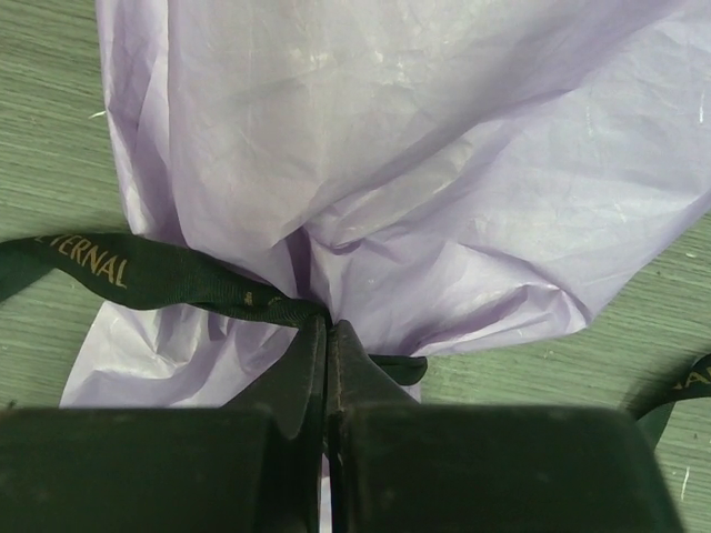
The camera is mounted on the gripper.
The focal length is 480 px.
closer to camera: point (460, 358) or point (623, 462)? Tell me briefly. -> Pretty sure it's point (623, 462).
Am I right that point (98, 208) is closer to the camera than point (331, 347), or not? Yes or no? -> no
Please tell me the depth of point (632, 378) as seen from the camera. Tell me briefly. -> It's roughly 8.8 inches from the lens.
